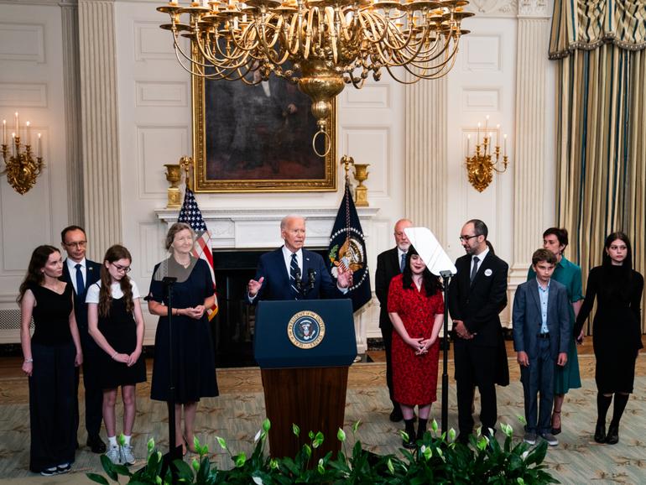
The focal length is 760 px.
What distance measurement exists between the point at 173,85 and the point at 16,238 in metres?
2.33

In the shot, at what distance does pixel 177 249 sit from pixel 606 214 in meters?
5.79

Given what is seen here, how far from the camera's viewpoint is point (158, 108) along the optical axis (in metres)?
8.02

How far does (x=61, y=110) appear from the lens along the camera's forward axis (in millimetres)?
7996

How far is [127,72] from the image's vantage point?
313 inches

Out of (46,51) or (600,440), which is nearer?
(600,440)

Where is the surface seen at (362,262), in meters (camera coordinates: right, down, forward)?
(0.42, 0.21, 7.92)

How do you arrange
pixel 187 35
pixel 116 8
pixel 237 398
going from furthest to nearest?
pixel 116 8, pixel 237 398, pixel 187 35

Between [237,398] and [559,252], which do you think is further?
[237,398]

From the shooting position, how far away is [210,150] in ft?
26.4

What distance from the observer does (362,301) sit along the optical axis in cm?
788

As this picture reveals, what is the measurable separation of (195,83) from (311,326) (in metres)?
4.45

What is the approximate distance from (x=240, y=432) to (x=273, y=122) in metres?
3.71

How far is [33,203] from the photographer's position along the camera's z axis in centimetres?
803

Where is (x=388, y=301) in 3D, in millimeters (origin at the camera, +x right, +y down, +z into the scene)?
(457, 411, 5273)

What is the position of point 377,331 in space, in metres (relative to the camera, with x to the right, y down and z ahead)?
(0.61, 0.99, 8.44)

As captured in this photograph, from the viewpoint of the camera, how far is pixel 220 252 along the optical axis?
8078 millimetres

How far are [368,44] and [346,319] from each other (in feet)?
5.06

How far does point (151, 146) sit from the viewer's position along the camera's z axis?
8023mm

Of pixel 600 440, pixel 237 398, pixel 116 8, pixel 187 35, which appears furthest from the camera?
pixel 116 8

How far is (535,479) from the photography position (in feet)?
10.00

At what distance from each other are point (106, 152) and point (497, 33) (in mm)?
4471
